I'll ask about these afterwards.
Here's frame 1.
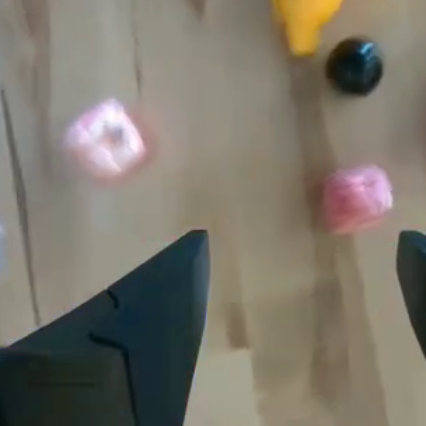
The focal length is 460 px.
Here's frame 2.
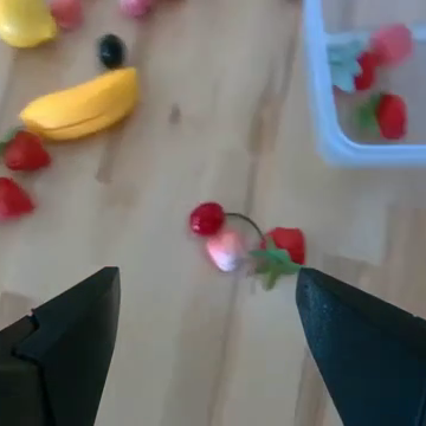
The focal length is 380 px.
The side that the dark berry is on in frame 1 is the right.
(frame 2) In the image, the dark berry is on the left.
